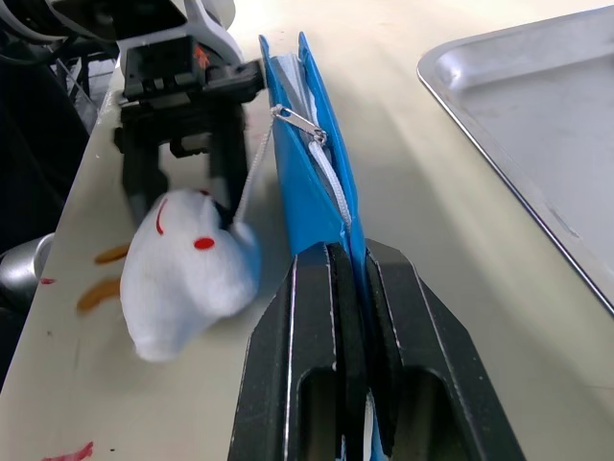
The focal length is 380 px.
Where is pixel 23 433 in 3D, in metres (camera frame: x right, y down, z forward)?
(-0.112, 0.082, 0.149)

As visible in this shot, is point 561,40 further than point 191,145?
Yes

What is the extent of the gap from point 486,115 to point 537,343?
0.154m

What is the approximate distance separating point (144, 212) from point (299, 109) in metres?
0.082

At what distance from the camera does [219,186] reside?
170 millimetres

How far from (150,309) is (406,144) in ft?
0.571

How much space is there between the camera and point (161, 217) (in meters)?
0.150

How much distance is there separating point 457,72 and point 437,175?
107 mm

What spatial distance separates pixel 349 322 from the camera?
6.6cm

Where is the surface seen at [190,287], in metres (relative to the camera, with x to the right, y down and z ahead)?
(-0.042, 0.022, 0.136)

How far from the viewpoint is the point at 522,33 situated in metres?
0.269

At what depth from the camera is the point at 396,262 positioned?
7.7cm

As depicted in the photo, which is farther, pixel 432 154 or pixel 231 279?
pixel 432 154

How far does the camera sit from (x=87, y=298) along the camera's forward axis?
18.9cm

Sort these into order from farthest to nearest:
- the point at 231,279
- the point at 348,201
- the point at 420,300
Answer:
the point at 231,279, the point at 348,201, the point at 420,300

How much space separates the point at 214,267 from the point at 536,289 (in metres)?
0.133

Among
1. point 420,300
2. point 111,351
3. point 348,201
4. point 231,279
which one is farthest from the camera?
point 111,351

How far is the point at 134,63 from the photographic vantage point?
7.15 inches

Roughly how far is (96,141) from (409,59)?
25.7 cm

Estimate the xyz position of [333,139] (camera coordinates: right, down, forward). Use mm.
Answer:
(9, -28, 122)

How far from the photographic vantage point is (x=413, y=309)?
6.6 cm

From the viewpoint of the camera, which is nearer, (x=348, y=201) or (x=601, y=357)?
(x=348, y=201)

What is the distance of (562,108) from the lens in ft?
0.785
